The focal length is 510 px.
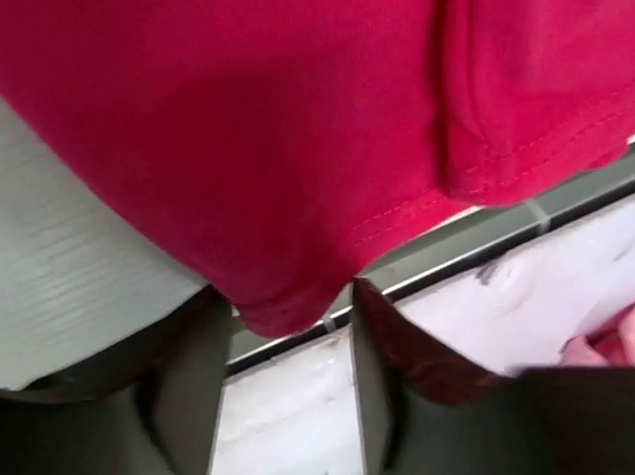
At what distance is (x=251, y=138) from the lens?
0.10 meters

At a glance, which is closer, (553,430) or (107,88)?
(553,430)

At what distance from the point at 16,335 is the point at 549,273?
228 millimetres

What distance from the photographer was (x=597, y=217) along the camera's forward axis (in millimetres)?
214

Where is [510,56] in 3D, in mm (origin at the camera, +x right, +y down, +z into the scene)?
(40, -37, 104)

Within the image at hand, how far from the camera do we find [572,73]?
0.386 ft

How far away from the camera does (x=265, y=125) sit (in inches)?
3.94

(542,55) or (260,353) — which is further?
(260,353)

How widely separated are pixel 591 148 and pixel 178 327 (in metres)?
0.11

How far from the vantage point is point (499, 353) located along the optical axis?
1.202 ft

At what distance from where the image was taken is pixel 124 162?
93mm

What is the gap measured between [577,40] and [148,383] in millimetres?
112

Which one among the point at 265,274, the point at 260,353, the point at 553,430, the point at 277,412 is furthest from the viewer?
the point at 277,412

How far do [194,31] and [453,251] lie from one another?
0.466 feet

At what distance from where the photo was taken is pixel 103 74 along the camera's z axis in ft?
0.26

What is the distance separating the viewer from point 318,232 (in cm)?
12.9

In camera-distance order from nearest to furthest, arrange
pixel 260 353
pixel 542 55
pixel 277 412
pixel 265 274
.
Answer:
pixel 542 55, pixel 265 274, pixel 260 353, pixel 277 412

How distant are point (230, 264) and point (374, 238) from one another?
0.132 feet

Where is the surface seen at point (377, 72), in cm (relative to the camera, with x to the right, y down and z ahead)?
(1.2, -3.3, 10.1)

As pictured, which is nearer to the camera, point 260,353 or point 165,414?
point 165,414

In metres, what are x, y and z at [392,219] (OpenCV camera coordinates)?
(0.020, -0.005, 0.138)

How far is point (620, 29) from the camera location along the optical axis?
0.381 feet

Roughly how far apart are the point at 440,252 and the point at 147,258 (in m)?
0.11
